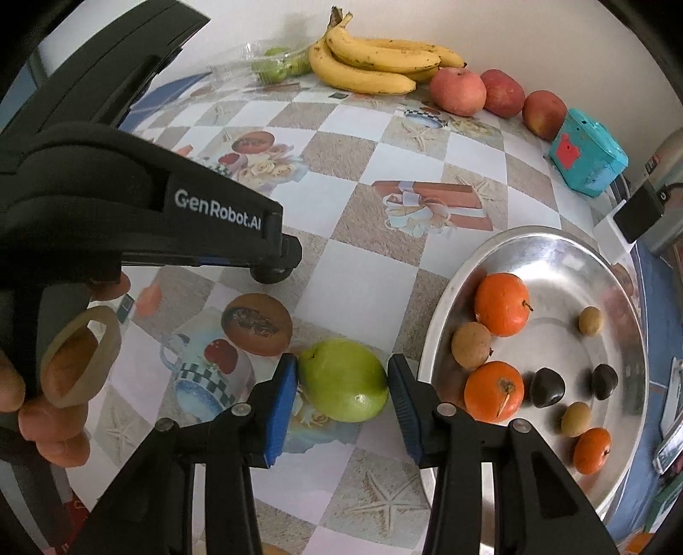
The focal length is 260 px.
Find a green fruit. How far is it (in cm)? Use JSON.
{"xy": [342, 378], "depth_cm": 11.3}
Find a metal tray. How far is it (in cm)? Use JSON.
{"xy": [565, 276], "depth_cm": 15.4}
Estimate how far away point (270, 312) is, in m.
0.167
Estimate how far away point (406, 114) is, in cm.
24.1
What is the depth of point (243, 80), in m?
0.327
